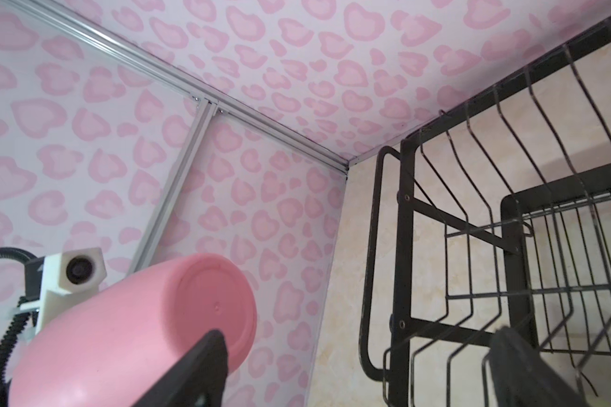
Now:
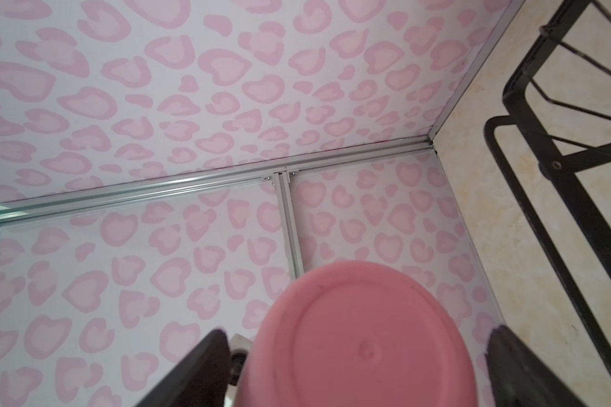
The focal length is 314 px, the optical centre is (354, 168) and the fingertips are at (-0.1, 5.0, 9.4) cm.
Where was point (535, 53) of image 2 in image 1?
[432, 125]
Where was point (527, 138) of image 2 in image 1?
[402, 173]
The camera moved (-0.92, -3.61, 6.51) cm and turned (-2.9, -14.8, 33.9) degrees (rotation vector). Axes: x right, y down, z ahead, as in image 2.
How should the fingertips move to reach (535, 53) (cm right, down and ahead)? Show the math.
Match in image 1: (432, 125)
Lens distortion: small
Without the rotation = (432, 125) rotated by (2.9, 14.8, -33.9) degrees = (475, 40)
Disparity in x = 475 - 535 = -60 px
Pixels from centre = 475 - 354 = 121 px
Depth = (focal length × move right - pixels from centre × move ahead) / disparity = (314 × (-0.92) - 121 × 6.51) / (-60) = (-288.88 - 787.71) / (-60) = -1076.59 / (-60) = 17.9 cm
Right of the camera ≈ 10.3 cm
Down from the camera ≈ -6.2 cm
From the fingertips = (right, down, depth) - fingertips = (10.3, -6.2, 17.9) - (-0.1, 5.0, 9.4) = (10.4, -11.2, 8.5) cm
Would the fingertips close on that exact spot? no
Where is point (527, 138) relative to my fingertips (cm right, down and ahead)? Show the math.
Match in image 1: (402, 173)
Lens distortion: small
Without the rotation = (402, 173) rotated by (2.9, 14.8, -33.9) degrees = (475, 103)
Disparity in x = 475 - 527 = -52 px
Pixels from centre = 475 - 354 = 121 px
Depth = (focal length × move right - pixels from centre × move ahead) / disparity = (314 × (-0.92) - 121 × 6.51) / (-52) = (-288.88 - 787.71) / (-52) = -1076.59 / (-52) = 20.7 cm
Right of the camera = (x - centre x) × depth / focal length = (527 - 354) × 20.7 / 314 = 11.4 cm
Down from the camera = (y - centre y) × depth / focal length = (138 - 168) × 20.7 / 314 = -2.0 cm
From the fingertips = (right, down, depth) - fingertips = (11.4, -2.0, 20.7) - (-0.1, 5.0, 9.4) = (11.5, -7.0, 11.3) cm
Would the fingertips close on that exact spot? no
